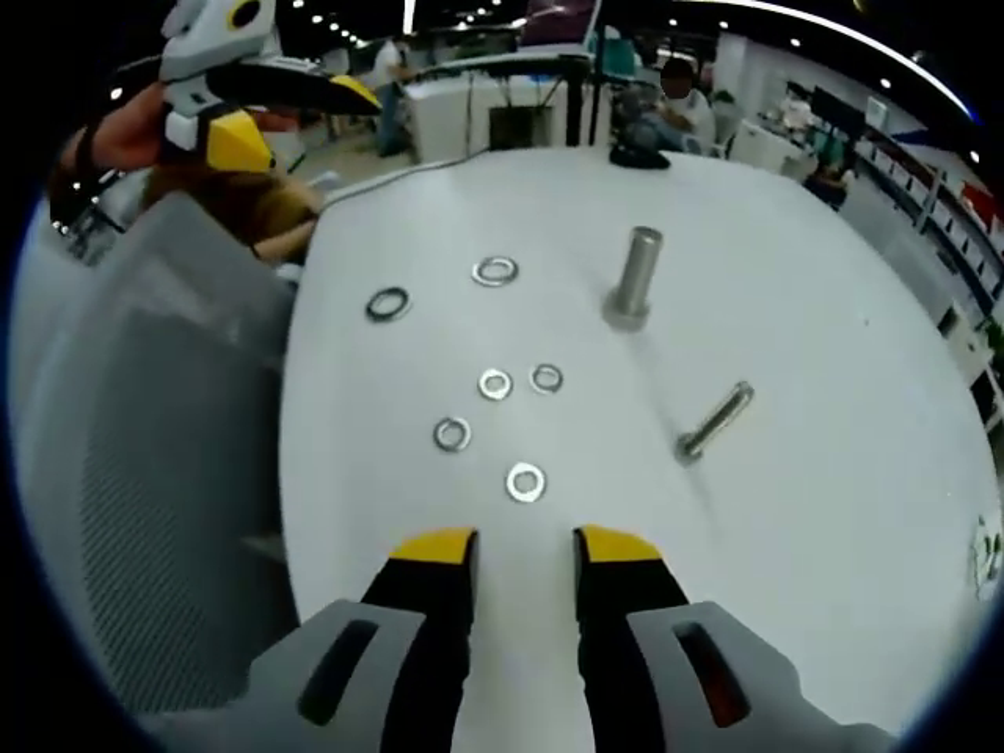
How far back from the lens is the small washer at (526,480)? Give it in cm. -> The small washer at (526,480) sits about 15.4 centimeters away.
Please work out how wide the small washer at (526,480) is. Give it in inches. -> 0.8 inches
